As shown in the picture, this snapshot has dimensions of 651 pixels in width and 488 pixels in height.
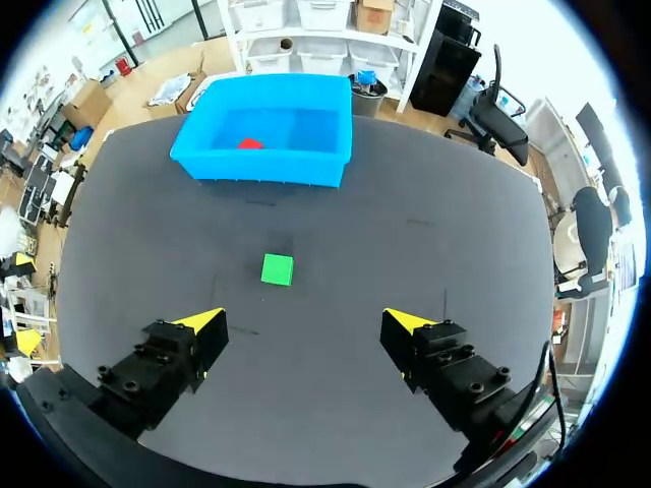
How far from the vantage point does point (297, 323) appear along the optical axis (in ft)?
0.749

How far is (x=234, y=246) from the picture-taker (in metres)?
0.253

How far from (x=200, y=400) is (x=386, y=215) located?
351 millimetres

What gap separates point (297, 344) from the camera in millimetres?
222

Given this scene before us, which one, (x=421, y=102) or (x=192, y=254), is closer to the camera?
(x=192, y=254)

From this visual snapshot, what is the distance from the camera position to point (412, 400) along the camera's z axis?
0.640 ft

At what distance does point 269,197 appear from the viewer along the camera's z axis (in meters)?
0.271

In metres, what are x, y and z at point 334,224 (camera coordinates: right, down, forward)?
(0.025, -0.016, 0.261)

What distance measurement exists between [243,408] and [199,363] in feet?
0.712

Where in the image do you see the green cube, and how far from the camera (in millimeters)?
[278, 269], 217 millimeters

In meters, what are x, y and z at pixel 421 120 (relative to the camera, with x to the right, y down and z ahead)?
(0.788, -0.856, 1.258)

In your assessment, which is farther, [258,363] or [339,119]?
[339,119]

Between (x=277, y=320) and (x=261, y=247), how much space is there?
0.088 meters

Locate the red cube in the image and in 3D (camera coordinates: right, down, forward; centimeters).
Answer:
(250, 143), at (-8.3, -12.5, 25.8)

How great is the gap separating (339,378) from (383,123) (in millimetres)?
380

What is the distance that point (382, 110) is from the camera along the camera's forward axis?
49.65 inches

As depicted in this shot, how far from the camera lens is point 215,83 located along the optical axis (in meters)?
0.256

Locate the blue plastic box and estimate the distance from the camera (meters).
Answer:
(265, 156), 0.214 meters

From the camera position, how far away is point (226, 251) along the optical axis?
0.251 metres

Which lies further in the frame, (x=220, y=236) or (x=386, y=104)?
(x=386, y=104)
